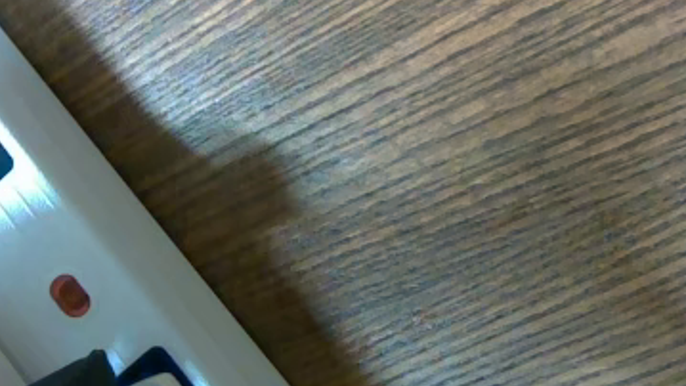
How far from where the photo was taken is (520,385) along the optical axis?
106 millimetres

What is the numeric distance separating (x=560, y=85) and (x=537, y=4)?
0.52 inches

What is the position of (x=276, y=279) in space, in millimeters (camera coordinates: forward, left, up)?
(119, 12, -16)

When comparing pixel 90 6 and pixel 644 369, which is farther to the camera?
pixel 90 6

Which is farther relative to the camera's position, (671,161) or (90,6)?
(90,6)

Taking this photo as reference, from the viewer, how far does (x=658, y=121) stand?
9.1cm

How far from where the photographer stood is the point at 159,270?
0.119 metres

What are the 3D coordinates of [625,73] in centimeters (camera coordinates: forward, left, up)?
(9.1, -4.4, 1.9)

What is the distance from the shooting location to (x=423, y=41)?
0.333 feet

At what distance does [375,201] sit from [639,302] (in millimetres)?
47

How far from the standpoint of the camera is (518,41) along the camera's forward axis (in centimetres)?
9.6

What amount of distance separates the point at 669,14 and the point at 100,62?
0.103 metres

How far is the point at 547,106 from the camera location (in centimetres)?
9.6

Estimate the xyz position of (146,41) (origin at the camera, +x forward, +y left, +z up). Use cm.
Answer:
(12.0, 3.6, 2.9)

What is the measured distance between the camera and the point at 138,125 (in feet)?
0.406

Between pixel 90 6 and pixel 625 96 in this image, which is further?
pixel 90 6

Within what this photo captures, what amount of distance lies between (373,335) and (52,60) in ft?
0.272

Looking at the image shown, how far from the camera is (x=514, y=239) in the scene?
0.102 metres

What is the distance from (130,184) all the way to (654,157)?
0.316 feet

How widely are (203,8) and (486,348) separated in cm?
7.9

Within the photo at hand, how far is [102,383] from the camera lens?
3.84 inches
